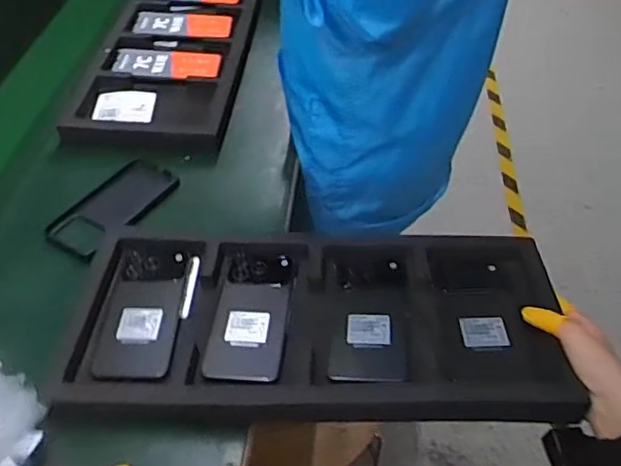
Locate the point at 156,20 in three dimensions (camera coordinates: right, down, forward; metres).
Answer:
(-0.261, -0.361, 1.013)

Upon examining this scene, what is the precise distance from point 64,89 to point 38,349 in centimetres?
49.7

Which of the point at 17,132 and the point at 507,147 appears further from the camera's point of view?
the point at 507,147

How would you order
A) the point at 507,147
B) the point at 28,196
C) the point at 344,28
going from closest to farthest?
the point at 344,28
the point at 28,196
the point at 507,147

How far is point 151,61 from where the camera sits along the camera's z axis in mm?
926

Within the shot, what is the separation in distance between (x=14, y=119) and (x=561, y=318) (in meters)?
0.804

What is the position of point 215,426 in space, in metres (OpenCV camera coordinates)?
(-0.089, 0.180, 0.555)

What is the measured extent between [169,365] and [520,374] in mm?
324

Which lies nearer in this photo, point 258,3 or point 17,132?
point 17,132

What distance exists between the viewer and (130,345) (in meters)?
0.585

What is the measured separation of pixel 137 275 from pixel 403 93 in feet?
1.222

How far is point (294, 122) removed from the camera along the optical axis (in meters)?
0.792

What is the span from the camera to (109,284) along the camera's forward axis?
2.078ft

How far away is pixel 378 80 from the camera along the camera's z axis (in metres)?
0.677

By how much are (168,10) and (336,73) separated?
0.477 metres

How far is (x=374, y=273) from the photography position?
2.117 feet

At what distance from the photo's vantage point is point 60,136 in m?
0.836

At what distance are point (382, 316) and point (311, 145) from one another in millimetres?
289

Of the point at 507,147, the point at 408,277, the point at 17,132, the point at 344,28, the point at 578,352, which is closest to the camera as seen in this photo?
the point at 578,352

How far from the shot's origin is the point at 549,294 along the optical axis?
597 millimetres

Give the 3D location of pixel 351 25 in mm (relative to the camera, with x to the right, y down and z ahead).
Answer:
(39, -197, 566)

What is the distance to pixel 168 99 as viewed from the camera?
882 mm

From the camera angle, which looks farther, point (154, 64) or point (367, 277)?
point (154, 64)
